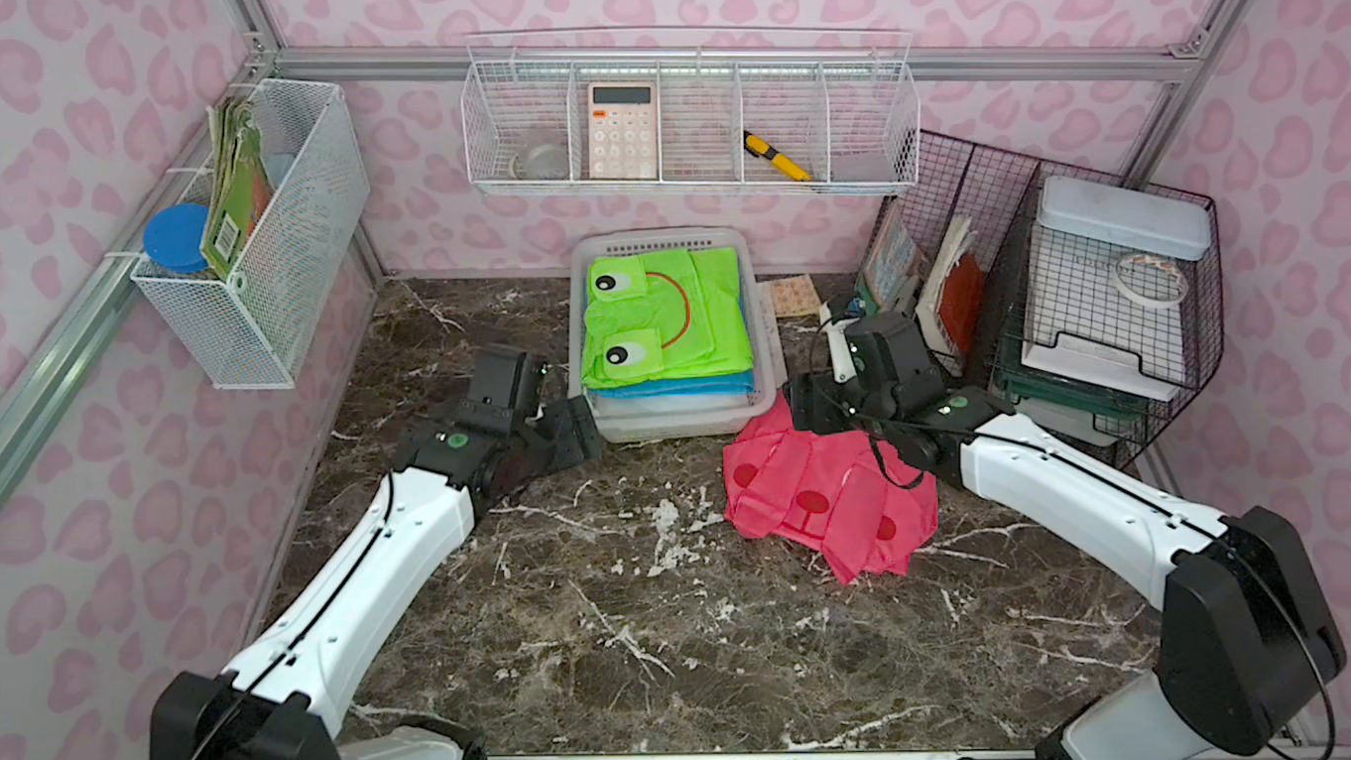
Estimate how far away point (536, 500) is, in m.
0.98
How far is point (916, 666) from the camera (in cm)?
83.7
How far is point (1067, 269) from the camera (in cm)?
94.8
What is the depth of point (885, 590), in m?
0.89
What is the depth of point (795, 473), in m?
0.98
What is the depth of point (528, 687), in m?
0.83
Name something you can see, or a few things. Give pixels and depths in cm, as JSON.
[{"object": "white plastic lidded box", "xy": [1096, 312], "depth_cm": 89.8}, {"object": "black wire rack", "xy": [1093, 297], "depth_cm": 91.4}, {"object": "tan patterned card", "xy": [792, 297], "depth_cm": 119.1}, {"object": "white calculator", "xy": [622, 138], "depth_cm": 95.9}, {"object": "green booklets in basket", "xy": [243, 181], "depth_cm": 74.3}]
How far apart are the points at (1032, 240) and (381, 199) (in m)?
0.97
